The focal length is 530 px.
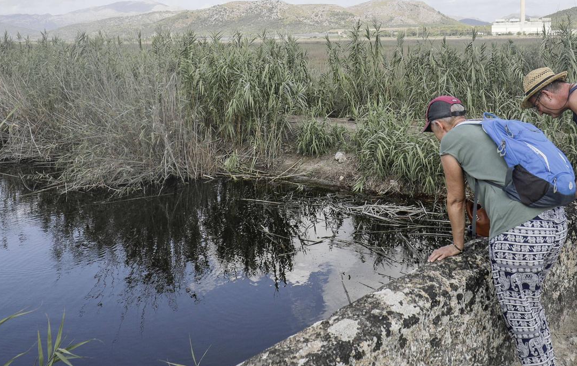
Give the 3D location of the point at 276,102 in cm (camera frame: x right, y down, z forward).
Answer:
(-16, -126, 819)

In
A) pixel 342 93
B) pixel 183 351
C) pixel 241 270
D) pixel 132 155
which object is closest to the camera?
pixel 183 351

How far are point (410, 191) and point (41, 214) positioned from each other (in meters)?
4.55

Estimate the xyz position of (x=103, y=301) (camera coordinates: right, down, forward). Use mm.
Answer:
(-1521, 979, 4599)

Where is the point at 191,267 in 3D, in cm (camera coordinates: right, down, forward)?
(-92, 81, 524)

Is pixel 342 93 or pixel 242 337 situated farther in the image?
pixel 342 93

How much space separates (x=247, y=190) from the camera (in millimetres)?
7345

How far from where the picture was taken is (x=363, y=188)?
6.85 m

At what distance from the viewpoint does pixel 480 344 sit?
92.6 inches

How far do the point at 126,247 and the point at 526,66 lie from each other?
625 cm

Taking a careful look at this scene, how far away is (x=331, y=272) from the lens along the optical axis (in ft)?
16.0

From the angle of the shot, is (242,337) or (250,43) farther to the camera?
(250,43)

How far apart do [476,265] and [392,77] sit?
6.93m

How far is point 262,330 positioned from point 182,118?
450 centimetres

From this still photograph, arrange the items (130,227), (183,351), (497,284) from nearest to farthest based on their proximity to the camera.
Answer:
(497,284) < (183,351) < (130,227)

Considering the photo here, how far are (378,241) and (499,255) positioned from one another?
3.36 metres

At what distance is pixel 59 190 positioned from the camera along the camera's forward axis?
7.58 meters

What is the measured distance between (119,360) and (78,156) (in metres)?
4.58

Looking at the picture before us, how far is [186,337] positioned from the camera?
400cm

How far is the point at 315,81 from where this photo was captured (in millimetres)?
9231

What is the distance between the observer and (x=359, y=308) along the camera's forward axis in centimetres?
204

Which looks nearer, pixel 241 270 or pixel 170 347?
pixel 170 347

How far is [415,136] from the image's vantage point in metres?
6.66
